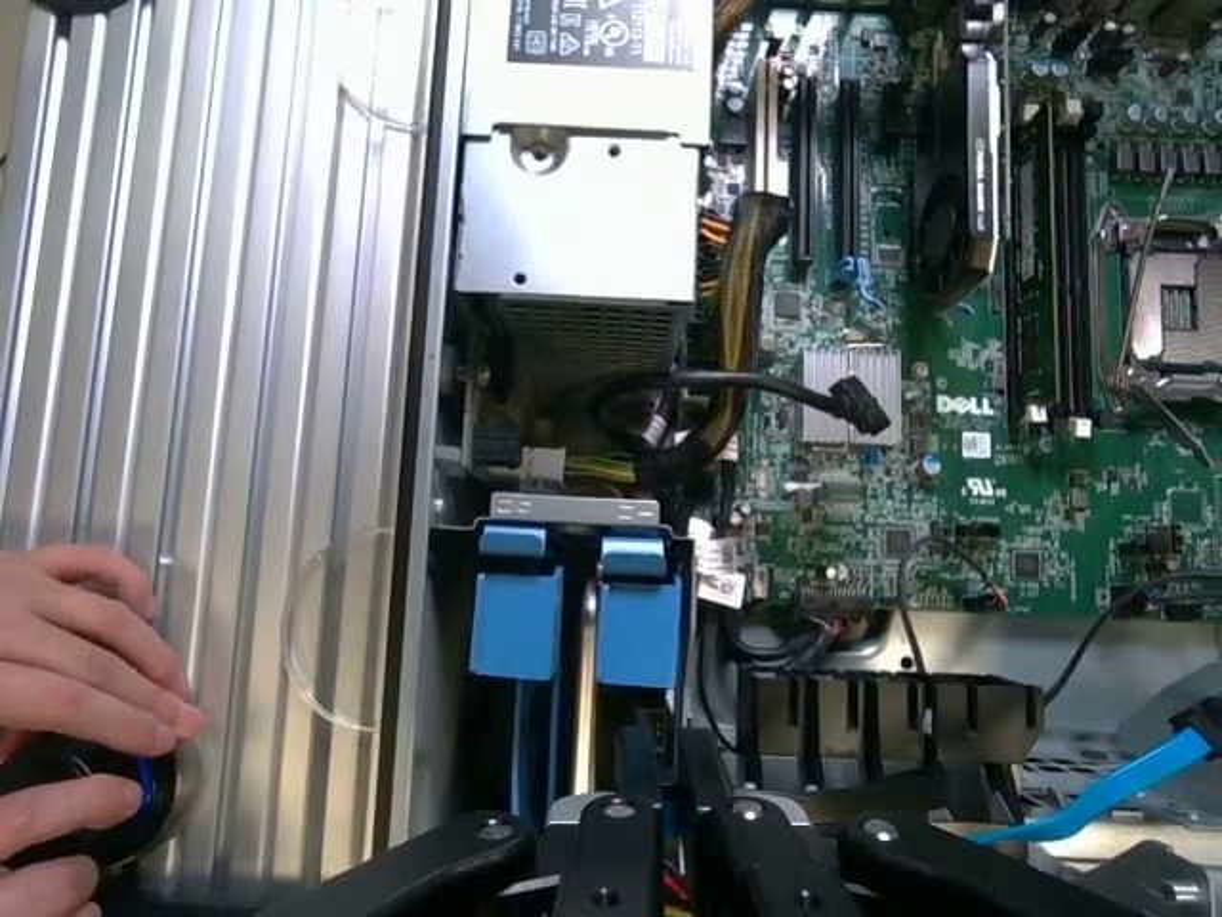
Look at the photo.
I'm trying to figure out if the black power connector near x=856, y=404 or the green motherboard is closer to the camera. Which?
the black power connector

